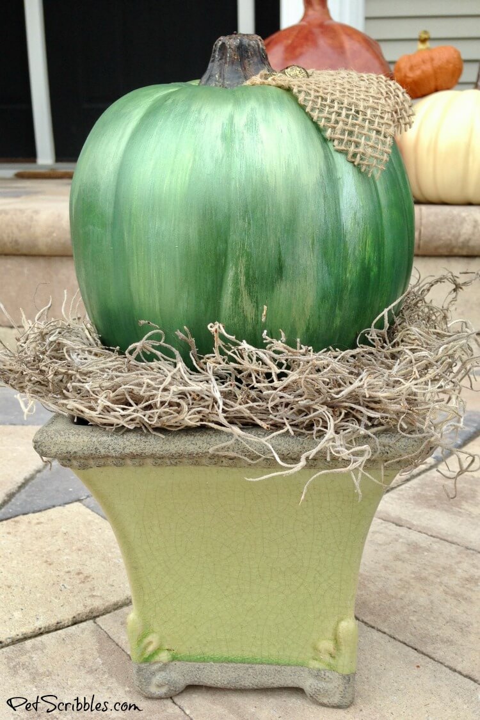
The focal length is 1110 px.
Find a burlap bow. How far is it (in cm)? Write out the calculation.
Location: (349, 109)
Edges: (262, 72), (395, 134)
Size in pixels = √((395 − 262)² + (134 − 72)²) = 147 px
Real size ≈ 10.1 cm
Depth = focal length × real size ÷ size in pixels = 1110 × 10.1 ÷ 147 = 76.3 cm
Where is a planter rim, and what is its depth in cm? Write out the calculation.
Location: (194, 447)
Edges: (33, 443), (430, 449)
Size in pixels = √((430 − 33)² + (449 − 443)²) = 397 px
Real size ≈ 25.9 cm
Depth = focal length × real size ÷ size in pixels = 1110 × 25.9 ÷ 397 = 72.4 cm
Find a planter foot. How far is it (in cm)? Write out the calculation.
Location: (243, 680)
Edges: (135, 674), (353, 685)
Size in pixels = √((353 − 135)² + (685 − 674)²) = 218 px
Real size ≈ 16.1 cm
Depth = focal length × real size ÷ size in pixels = 1110 × 16.1 ÷ 218 = 82.0 cm
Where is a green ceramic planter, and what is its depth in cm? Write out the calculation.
Location: (230, 557)
Edges: (51, 422), (353, 655)
Size in pixels = √((353 − 51)² + (655 − 422)²) = 381 px
Real size ≈ 27.1 cm
Depth = focal length × real size ÷ size in pixels = 1110 × 27.1 ÷ 381 = 79.0 cm
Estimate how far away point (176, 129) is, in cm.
73.8
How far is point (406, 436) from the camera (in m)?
0.724
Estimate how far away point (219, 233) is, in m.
0.727
